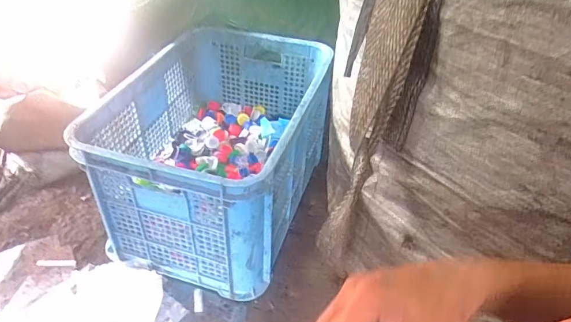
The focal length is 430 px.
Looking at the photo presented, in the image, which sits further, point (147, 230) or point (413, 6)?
point (147, 230)

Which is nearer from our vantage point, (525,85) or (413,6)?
(525,85)

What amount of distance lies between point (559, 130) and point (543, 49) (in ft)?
0.286

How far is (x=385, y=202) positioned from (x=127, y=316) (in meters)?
0.492

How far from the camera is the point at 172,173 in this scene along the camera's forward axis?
639 millimetres

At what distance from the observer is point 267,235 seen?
0.750m

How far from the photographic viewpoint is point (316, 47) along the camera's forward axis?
90.6 centimetres

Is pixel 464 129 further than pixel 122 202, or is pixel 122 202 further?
pixel 122 202

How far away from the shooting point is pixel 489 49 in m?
0.404

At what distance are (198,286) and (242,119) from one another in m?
0.416

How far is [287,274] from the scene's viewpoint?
0.869 metres

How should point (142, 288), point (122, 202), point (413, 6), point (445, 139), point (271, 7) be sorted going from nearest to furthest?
point (413, 6)
point (445, 139)
point (122, 202)
point (142, 288)
point (271, 7)

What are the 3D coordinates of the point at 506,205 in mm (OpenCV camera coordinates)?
(244, 49, 487)

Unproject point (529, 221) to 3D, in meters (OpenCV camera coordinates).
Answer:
(0.263, 0.065, 0.475)

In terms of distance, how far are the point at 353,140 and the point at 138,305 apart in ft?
1.650

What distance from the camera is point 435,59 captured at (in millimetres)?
485

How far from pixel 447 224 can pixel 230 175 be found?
18.38 inches

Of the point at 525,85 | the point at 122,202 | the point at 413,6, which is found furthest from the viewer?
the point at 122,202

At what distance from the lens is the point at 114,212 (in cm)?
75.8

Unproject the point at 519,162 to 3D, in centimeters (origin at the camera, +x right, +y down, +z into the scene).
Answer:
(24.2, 0.1, 45.4)

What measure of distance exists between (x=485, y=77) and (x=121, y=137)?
63.6cm

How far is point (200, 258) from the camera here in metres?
0.778

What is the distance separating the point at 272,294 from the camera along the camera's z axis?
0.833 meters
